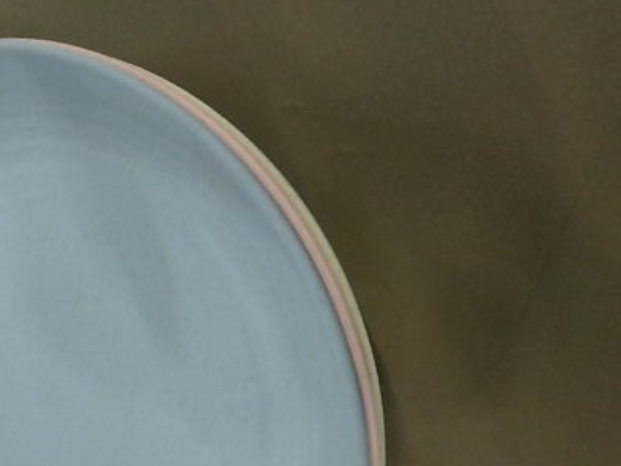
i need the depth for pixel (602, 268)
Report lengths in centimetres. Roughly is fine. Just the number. 21
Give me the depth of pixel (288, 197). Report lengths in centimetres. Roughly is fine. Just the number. 20
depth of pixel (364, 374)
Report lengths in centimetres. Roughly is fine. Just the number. 20
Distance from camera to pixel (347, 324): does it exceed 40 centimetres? No.
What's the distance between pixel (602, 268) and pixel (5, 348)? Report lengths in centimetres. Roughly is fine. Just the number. 19
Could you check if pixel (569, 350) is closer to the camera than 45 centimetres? Yes.
